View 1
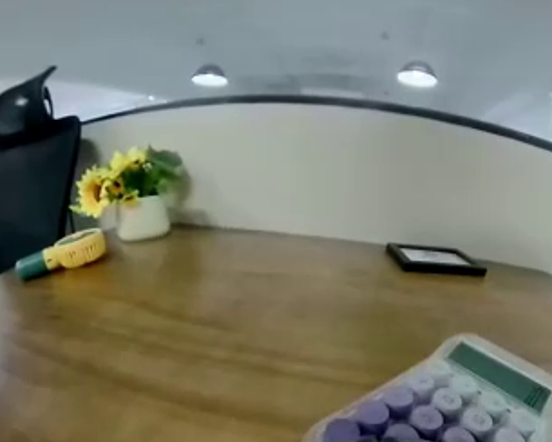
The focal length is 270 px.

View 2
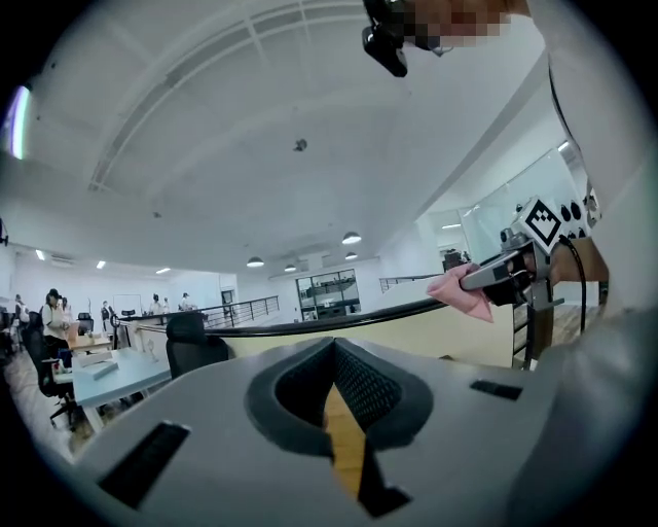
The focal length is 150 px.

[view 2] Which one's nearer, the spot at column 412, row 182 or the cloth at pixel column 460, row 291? The cloth at pixel column 460, row 291.
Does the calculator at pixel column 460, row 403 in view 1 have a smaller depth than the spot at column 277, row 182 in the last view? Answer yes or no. Yes.
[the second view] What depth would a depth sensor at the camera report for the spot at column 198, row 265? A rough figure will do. 376 cm.
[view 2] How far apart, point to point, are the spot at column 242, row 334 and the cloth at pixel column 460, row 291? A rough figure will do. 97 cm.
